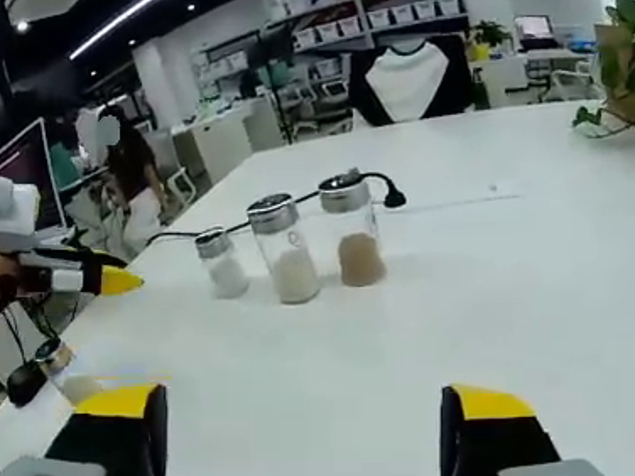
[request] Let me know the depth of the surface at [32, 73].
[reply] 132.5 centimetres
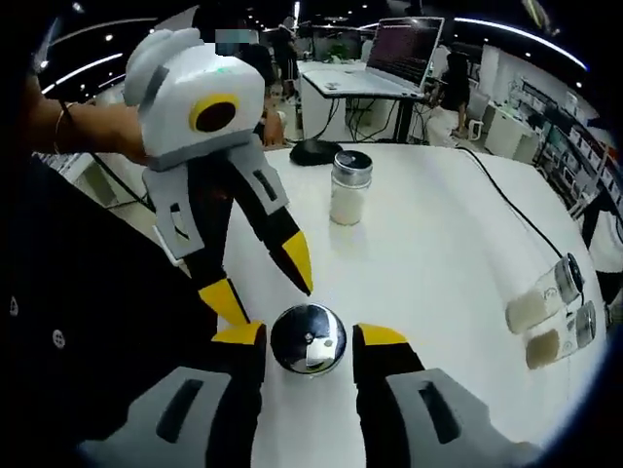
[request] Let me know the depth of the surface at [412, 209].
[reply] 28.3 centimetres
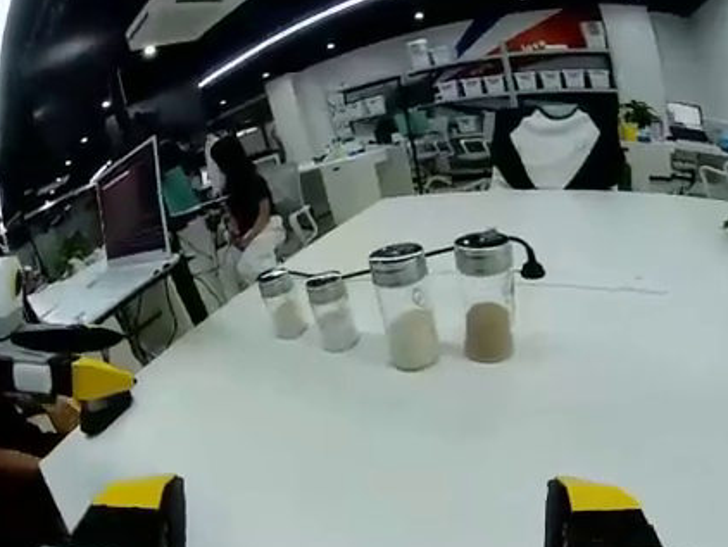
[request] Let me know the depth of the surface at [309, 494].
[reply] 24.6 centimetres
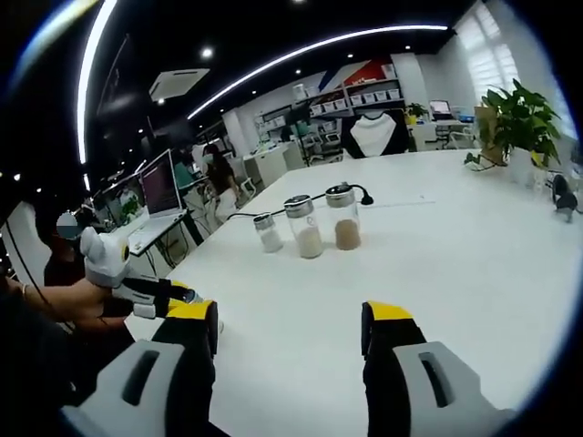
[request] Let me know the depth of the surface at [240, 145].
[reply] 564.4 centimetres
